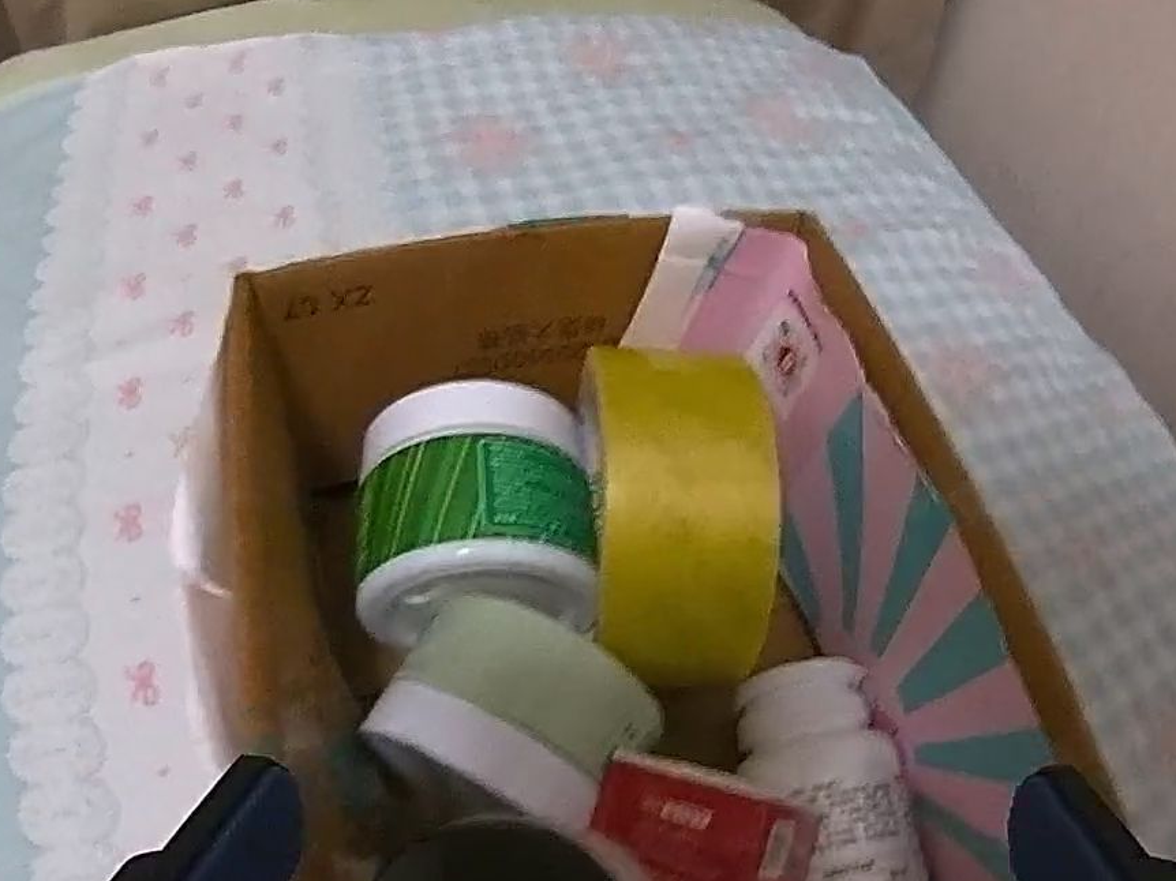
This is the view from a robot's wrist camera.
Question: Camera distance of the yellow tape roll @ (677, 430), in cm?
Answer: The camera is 20.1 centimeters from the yellow tape roll @ (677, 430).

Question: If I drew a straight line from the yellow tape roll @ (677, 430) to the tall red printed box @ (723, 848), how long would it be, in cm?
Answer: approx 9.8 centimeters

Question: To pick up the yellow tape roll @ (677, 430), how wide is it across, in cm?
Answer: Somewhere near 4.3 centimeters.

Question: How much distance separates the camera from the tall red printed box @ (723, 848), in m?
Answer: It's about 0.175 meters away.

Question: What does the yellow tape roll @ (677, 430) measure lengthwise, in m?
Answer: Somewhere around 0.086 meters.

